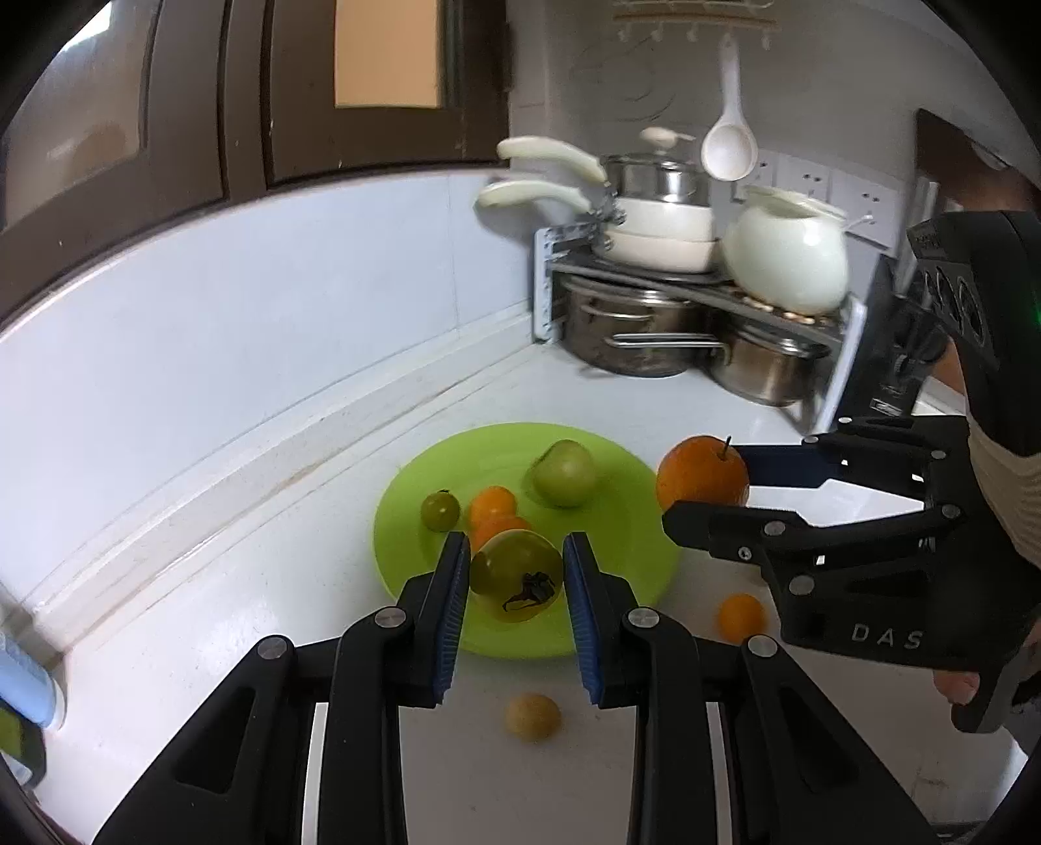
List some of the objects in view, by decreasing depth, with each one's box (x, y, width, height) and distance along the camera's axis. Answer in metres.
1. stainless steel pot: [562, 275, 160, 102], 0.435 m
2. white frying pan: [476, 179, 240, 95], 0.424 m
3. stainless steel pot: [608, 320, 220, 86], 0.412 m
4. stainless steel pot: [602, 153, 108, 54], 0.375 m
5. white ceramic pot: [722, 186, 126, 129], 0.295 m
6. green plate: [373, 422, 306, 236], 0.288 m
7. green pear: [530, 439, 69, 69], 0.283 m
8. small brown round fruit: [506, 693, 56, 50], 0.165 m

